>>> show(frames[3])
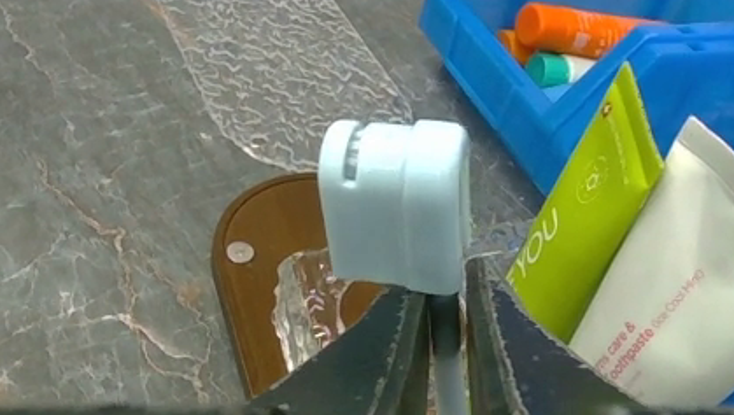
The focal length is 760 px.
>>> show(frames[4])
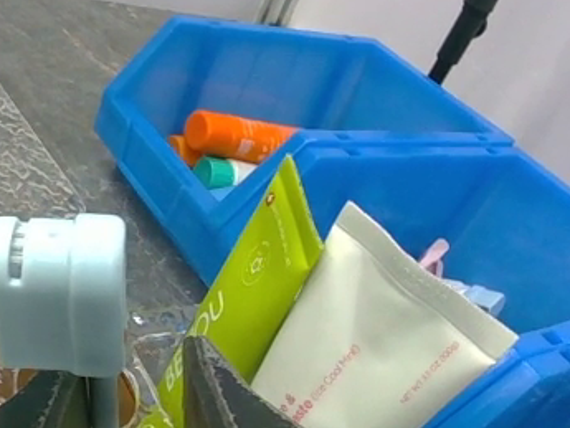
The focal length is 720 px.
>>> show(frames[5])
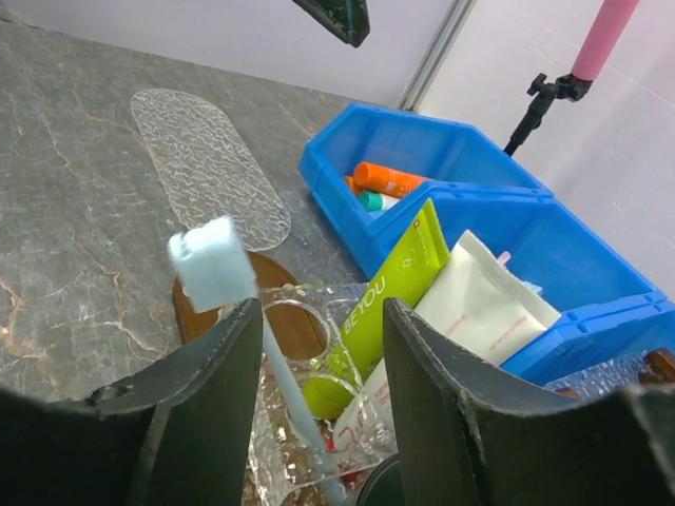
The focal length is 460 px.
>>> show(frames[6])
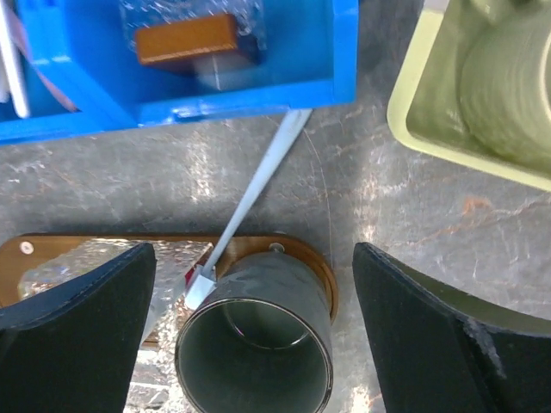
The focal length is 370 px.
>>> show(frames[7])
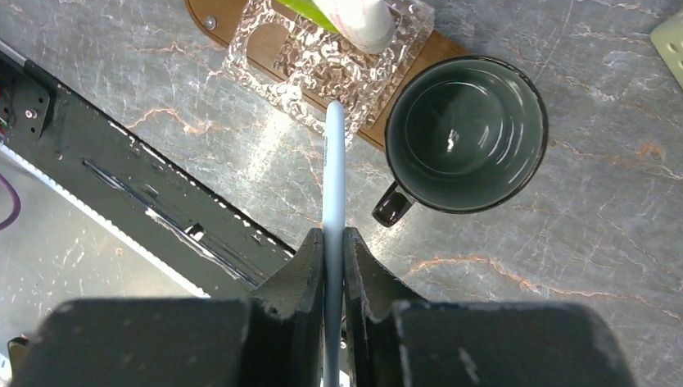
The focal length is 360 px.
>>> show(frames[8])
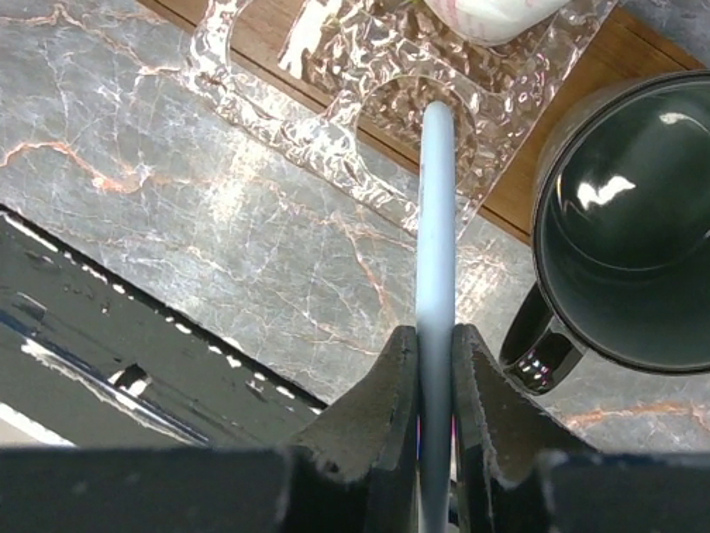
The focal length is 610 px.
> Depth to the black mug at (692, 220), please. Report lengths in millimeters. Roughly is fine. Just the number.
234
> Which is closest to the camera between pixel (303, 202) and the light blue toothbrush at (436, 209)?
light blue toothbrush at (436, 209)
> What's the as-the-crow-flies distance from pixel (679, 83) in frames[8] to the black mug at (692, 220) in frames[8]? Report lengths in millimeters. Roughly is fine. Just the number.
103
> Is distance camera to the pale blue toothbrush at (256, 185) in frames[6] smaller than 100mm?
No.
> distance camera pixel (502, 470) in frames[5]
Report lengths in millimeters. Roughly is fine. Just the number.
55
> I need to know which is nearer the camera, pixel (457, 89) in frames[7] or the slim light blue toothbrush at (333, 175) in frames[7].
slim light blue toothbrush at (333, 175) in frames[7]
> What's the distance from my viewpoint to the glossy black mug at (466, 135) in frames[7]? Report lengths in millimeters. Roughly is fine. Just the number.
277
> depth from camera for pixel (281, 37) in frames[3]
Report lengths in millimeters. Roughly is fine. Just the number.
493
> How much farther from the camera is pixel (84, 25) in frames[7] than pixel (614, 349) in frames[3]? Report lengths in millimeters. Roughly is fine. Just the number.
181
